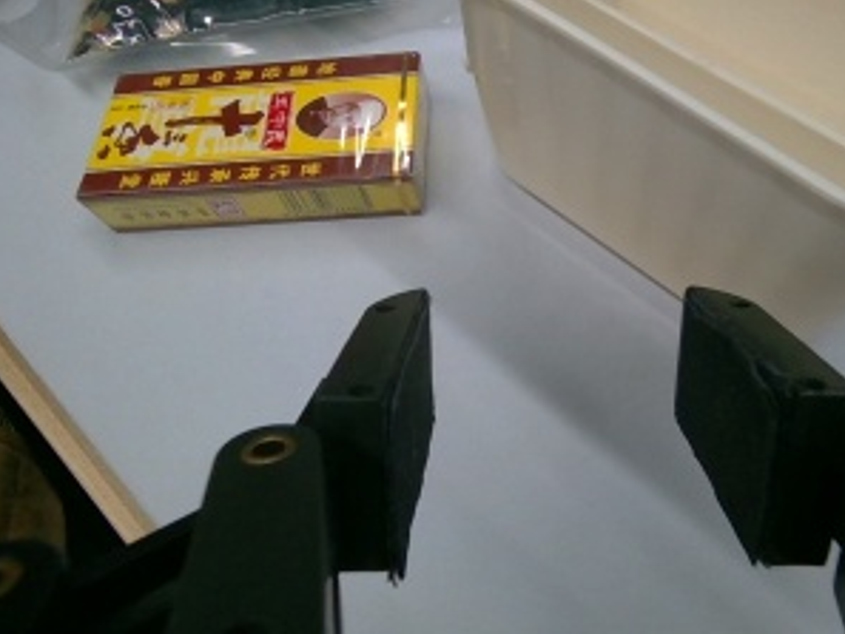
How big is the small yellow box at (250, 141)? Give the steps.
Real span ≈ 12.0 cm
Endpoints: (92, 151), (422, 132)
Apparent span = √((422 - 92)² + (151 - 132)²) = 331 px
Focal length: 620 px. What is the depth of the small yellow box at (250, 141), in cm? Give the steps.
Distance from the camera = focal length · real span / apparent span = 620 · 12.0 / 331 = 22.5 cm
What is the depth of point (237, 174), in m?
0.21
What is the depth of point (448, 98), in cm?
25.2
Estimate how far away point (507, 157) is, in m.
0.21
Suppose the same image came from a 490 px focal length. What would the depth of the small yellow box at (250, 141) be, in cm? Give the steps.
Distance from the camera = focal length · real span / apparent span = 490 · 12.0 / 331 = 17.8 cm
